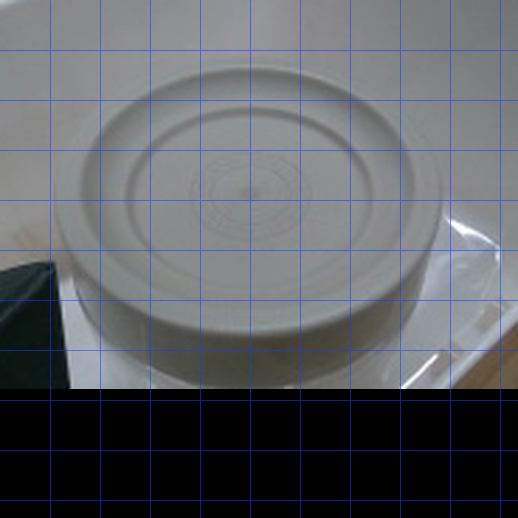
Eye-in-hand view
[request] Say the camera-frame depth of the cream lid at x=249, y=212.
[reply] 12.6 cm.
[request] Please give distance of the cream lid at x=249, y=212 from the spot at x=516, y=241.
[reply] 13.2 cm.
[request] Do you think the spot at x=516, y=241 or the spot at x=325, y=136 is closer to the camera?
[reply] The spot at x=325, y=136.
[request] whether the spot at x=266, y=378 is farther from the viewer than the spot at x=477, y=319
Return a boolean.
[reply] False
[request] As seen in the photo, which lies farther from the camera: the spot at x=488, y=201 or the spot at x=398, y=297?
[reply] The spot at x=488, y=201.
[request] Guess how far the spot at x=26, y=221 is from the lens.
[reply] 20.4 cm.
